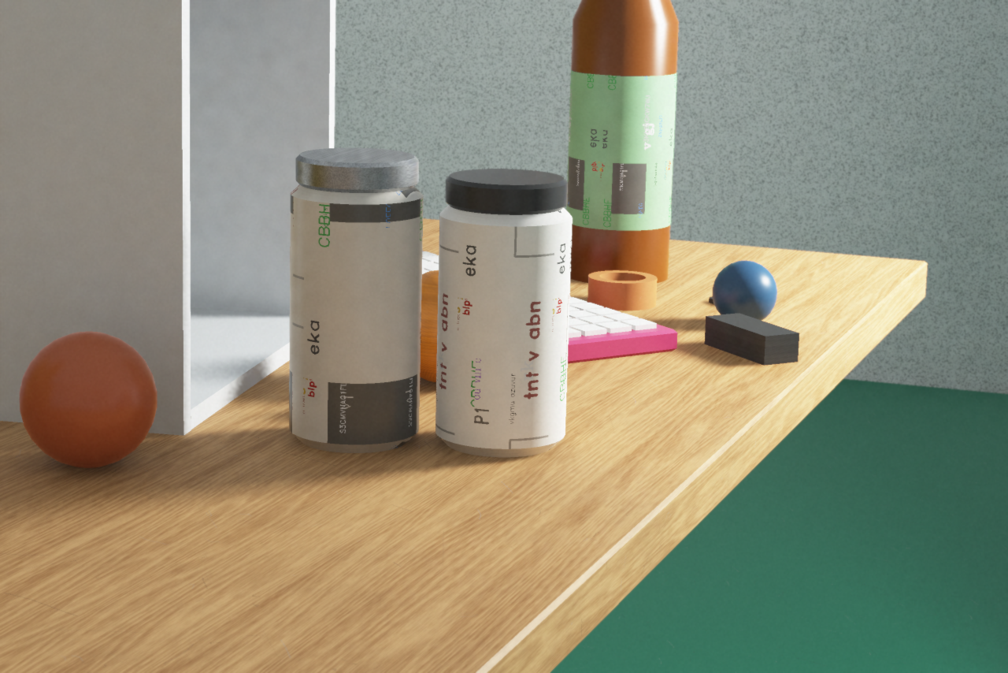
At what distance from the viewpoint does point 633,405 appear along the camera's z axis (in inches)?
49.42

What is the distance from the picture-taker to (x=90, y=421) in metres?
1.067

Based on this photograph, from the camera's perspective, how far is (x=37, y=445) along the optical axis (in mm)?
1093

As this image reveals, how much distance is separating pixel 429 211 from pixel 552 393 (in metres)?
3.628

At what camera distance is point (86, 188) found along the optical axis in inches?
45.24

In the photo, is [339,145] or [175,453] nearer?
[175,453]

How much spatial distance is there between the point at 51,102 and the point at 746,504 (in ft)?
8.546

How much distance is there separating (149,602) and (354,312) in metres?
0.253

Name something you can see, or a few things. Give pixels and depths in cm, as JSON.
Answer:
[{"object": "ball", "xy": [87, 399], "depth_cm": 106.5}]

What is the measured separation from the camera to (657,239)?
1.610m

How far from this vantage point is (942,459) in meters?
3.949

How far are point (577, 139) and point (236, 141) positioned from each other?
29.5 centimetres

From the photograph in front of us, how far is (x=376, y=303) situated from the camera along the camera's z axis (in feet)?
3.675

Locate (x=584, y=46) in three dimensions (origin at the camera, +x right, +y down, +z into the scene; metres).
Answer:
(0.057, -0.206, 1.584)

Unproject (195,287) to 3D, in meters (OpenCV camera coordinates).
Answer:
(-0.197, -0.032, 1.432)

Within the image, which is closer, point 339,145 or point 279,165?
point 279,165

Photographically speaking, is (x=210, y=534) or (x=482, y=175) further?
(x=482, y=175)

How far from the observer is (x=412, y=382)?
1146 millimetres
